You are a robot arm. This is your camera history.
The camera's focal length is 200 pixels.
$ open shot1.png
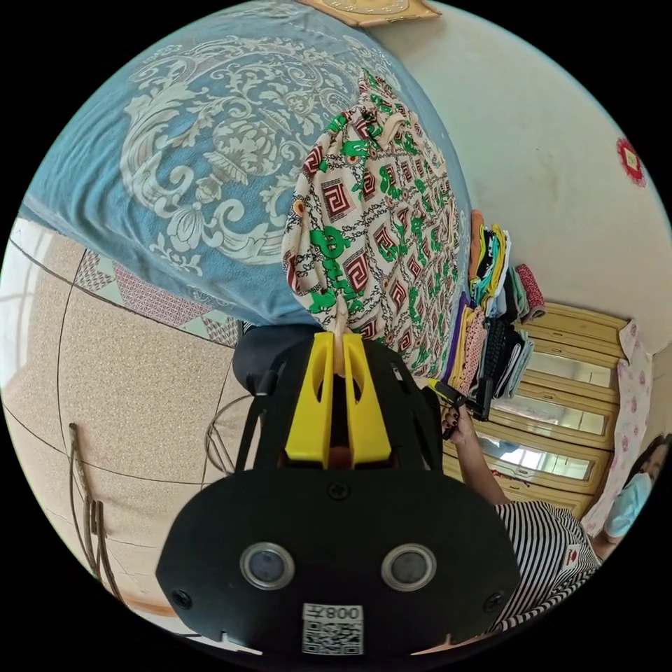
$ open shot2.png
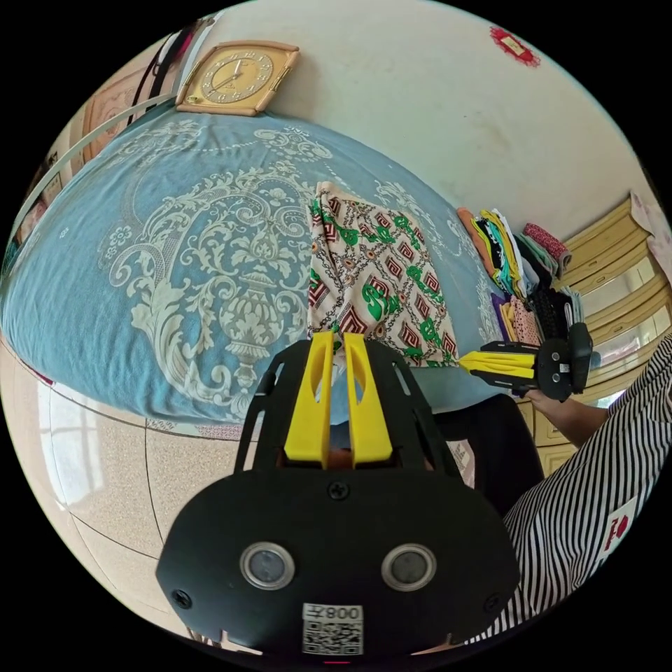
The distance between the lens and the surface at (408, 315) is 12.3 inches.
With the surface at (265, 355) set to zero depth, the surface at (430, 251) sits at 10.7 inches.
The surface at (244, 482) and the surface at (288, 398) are 1.5 inches apart.
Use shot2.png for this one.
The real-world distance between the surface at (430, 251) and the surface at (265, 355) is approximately 19.8 inches.
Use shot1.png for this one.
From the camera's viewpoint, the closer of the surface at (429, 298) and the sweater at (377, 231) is the sweater at (377, 231).
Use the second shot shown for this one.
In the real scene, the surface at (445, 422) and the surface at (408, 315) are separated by 16.7 inches, point to point.
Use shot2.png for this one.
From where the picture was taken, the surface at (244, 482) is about 1.8 inches away.
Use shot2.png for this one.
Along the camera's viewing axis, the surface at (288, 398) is 3.2 inches out.
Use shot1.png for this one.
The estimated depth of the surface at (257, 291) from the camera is 7.3 inches.
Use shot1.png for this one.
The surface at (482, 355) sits 37.3 inches from the camera.
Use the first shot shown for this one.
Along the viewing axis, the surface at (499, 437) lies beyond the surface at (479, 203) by 16.8 inches.
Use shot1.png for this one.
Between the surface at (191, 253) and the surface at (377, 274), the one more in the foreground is the surface at (191, 253).
